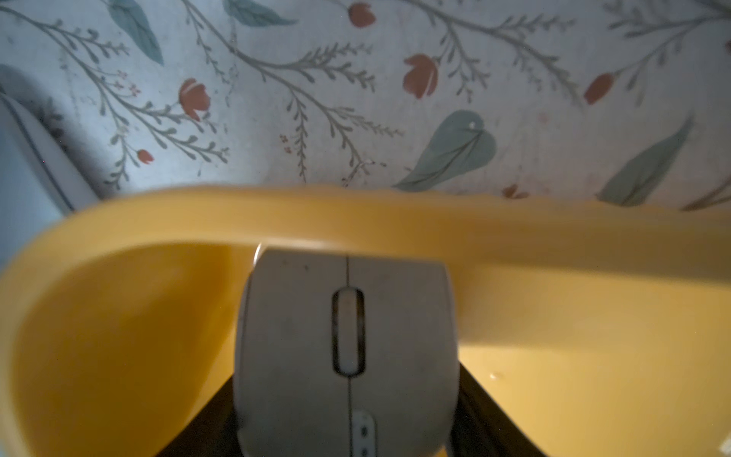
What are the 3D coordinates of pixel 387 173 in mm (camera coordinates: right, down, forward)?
(12, -17, 94)

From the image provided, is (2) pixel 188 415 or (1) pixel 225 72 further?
(1) pixel 225 72

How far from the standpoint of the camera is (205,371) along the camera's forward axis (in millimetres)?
87

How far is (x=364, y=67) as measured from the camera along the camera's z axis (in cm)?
8.5

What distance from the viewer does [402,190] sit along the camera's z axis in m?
0.095

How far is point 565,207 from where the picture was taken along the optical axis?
91mm

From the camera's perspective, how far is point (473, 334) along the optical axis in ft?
0.330

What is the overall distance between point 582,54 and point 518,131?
0.082 ft

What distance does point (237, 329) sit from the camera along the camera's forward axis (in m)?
0.066

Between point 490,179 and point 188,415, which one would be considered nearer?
point 188,415

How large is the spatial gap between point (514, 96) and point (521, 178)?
26mm

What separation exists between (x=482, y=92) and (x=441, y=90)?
13mm

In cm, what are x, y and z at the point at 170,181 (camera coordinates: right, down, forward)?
(-7.5, -1.6, 10.4)

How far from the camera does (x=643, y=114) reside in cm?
8.0

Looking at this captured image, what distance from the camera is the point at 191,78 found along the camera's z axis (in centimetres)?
9.1

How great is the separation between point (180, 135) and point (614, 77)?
0.148 metres

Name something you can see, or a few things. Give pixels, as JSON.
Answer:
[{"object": "pale grey mouse", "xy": [396, 336]}]
